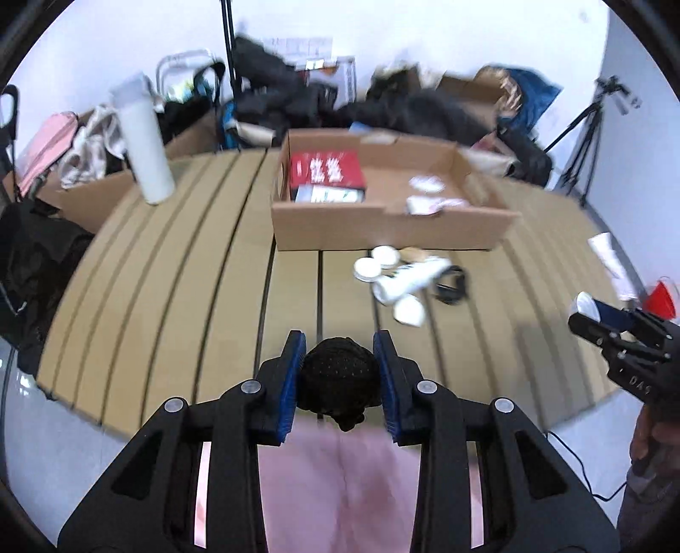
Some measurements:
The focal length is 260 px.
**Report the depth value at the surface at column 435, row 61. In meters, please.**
0.700

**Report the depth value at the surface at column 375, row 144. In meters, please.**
0.416

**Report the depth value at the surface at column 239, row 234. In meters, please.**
0.329

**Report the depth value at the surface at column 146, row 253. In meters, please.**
0.297

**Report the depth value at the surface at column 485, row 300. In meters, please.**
0.289

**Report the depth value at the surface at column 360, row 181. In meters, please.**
0.360

